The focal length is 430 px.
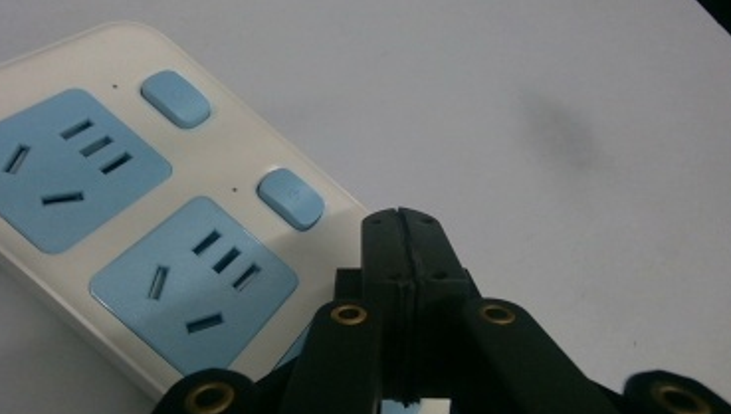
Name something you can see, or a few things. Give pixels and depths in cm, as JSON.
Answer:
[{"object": "strip", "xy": [135, 208], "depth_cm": 9.9}, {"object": "blue switch", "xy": [290, 197], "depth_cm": 11.5}]

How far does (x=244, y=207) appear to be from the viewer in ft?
0.36

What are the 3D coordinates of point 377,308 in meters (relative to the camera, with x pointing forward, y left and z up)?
(0.072, -0.002, -0.017)

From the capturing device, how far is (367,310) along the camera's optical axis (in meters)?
0.07

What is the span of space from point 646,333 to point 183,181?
8.04 inches

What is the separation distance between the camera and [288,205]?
0.11 meters

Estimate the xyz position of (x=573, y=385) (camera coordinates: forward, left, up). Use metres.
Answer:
(0.055, -0.027, -0.023)

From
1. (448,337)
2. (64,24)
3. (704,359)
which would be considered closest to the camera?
(448,337)

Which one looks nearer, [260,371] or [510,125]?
[260,371]

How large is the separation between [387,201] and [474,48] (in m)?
0.13

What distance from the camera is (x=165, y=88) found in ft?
0.38

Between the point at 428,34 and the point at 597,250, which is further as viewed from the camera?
the point at 428,34

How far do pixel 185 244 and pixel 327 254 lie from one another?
3.6cm

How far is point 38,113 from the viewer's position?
0.10 m

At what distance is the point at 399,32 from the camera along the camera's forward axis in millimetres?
226

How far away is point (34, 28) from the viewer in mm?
144

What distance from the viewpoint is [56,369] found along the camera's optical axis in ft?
0.34

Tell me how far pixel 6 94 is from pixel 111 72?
2.4cm
